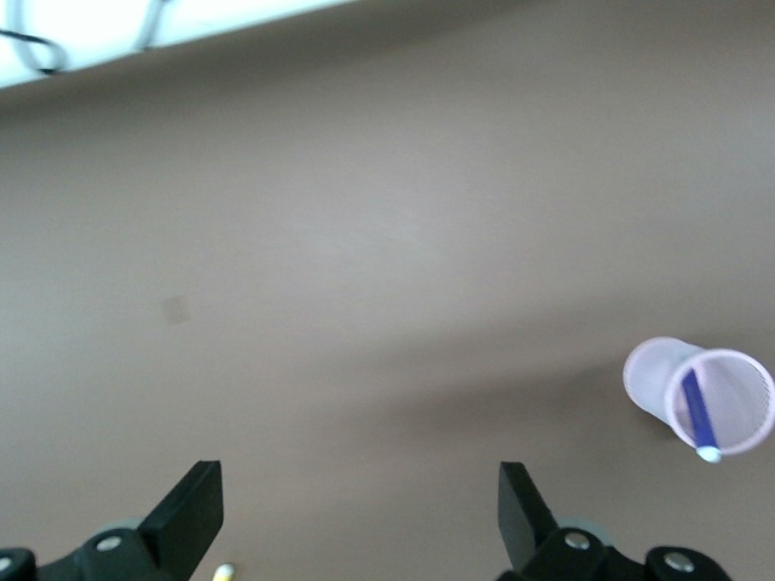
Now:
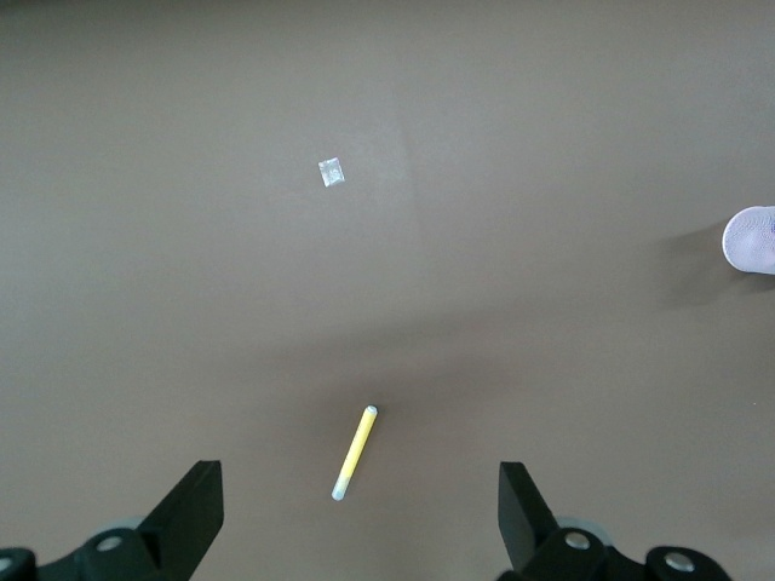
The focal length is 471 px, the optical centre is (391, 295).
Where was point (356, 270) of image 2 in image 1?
[204, 415]
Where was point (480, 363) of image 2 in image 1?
[345, 519]
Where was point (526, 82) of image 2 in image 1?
[379, 208]
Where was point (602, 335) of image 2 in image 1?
[486, 489]
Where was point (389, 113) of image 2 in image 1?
[232, 247]
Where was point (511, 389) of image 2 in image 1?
[383, 549]
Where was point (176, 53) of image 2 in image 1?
[16, 194]
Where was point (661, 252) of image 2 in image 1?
[551, 393]
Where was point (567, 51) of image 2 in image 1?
[423, 172]
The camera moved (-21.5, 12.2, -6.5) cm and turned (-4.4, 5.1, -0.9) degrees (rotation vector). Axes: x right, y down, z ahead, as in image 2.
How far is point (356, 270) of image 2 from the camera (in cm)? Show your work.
Same point in image 1: (204, 415)
Lens distortion: small
Without the rotation = (204, 415) rotated by (4.4, -5.1, 0.9) degrees = (156, 378)
Parallax in x = 156 - 356 = -200 px
Pixels from centre = 156 - 391 = -235 px
Depth = (focal length · move right - pixels from centre · move ahead) / parallax = (471 · (-21.5) - (-235) · (-6.5)) / (-200) = (-10126.5 - 1527.5) / (-200) = -11654 / (-200) = 58.3 cm
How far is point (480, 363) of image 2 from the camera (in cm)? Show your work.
Same point in image 1: (345, 519)
Lens distortion: small
Without the rotation = (345, 519) rotated by (4.4, -5.1, 0.9) degrees = (301, 478)
Parallax in x = 301 - 480 = -179 px
Pixels from centre = 301 - 391 = -90 px
Depth = (focal length · move right - pixels from centre · move ahead) / parallax = (471 · (-21.5) - (-90) · (-6.5)) / (-179) = (-10126.5 - 585) / (-179) = -10711.5 / (-179) = 59.8 cm
